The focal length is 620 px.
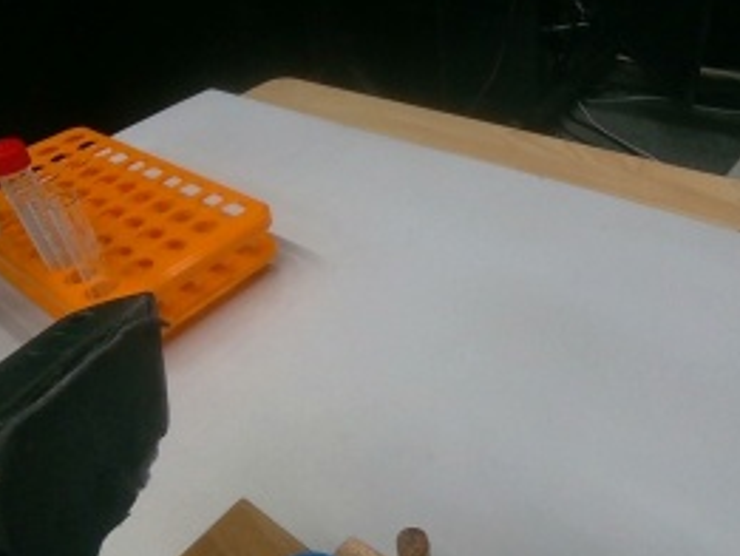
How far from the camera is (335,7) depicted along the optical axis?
5.439 feet

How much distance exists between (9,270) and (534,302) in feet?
1.09

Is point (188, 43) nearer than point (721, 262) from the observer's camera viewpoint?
No

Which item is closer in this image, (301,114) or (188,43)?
(301,114)

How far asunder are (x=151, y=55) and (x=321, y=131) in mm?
927

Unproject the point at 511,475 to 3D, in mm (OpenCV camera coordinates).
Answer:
(62, 86, 266)

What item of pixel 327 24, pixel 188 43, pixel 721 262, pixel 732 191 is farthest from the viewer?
pixel 327 24

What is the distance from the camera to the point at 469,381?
0.31 meters

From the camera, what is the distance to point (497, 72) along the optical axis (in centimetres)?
157.7

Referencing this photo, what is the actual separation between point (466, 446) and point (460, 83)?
1492mm

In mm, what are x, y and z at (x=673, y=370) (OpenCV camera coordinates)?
(151, 46, 298)

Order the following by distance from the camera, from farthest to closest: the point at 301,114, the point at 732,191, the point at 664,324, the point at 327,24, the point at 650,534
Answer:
the point at 327,24 > the point at 301,114 > the point at 732,191 > the point at 664,324 > the point at 650,534

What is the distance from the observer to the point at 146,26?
50.67 inches

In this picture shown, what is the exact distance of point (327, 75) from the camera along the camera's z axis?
70.22 inches

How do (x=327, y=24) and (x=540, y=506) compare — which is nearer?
(x=540, y=506)

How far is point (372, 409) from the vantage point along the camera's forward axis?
0.30m

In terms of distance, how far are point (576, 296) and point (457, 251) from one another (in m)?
0.08

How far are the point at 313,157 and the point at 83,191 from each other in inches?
7.15

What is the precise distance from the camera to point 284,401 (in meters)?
0.32

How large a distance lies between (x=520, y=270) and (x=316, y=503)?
18.6 cm

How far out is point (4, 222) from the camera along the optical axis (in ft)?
1.32

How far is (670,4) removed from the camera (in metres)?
1.63

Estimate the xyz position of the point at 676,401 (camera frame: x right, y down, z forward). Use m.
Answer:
(0.145, 0.058, 0.283)
